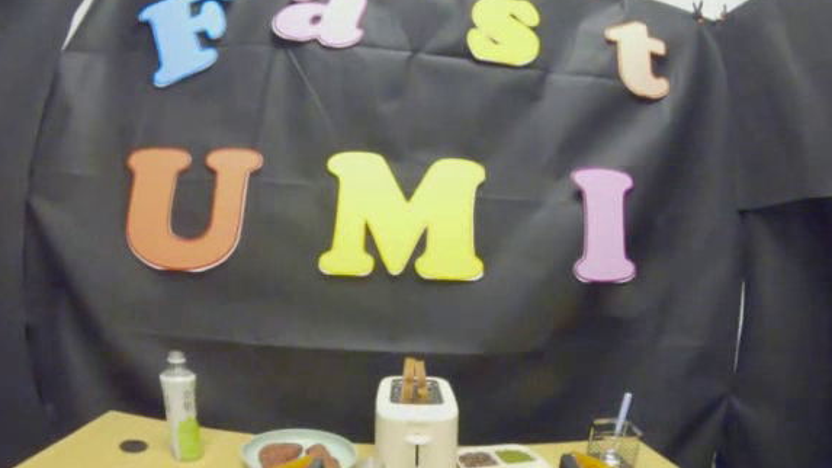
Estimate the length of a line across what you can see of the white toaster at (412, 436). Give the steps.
Physical size ≈ 12.0 cm
Edge pixels: (373, 436), (456, 436)
Apparent size = 456 - 373 = 83 px
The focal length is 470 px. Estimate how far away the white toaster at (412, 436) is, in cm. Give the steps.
Distance = focal length · physical size / apparent size = 470 · 12.0 / 83 = 68.0 cm
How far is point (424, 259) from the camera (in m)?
0.964
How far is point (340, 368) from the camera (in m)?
0.916
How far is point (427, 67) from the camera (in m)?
0.983
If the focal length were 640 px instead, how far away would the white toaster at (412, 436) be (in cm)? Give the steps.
Distance = focal length · physical size / apparent size = 640 · 12.0 / 83 = 92.5 cm
